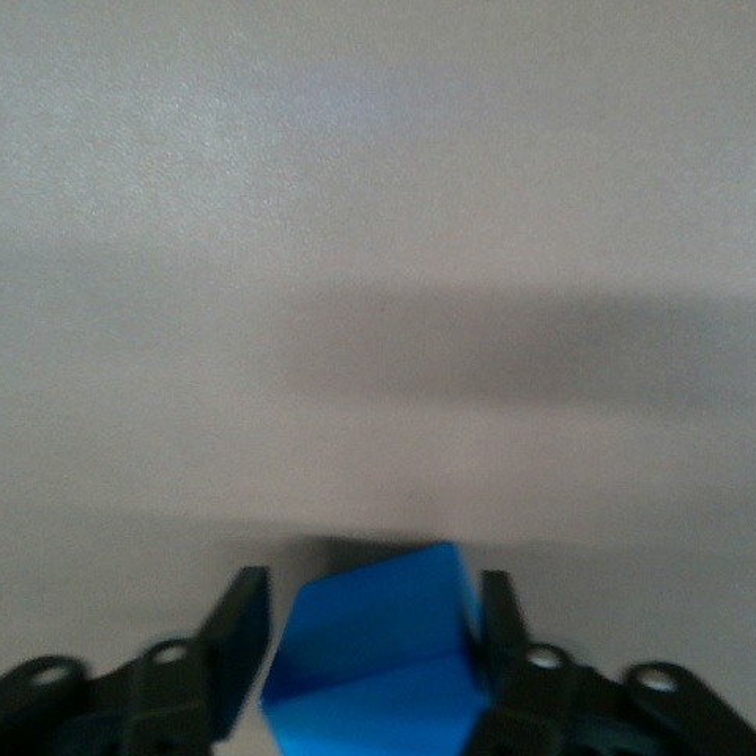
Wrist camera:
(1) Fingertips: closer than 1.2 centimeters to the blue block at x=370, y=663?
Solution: No
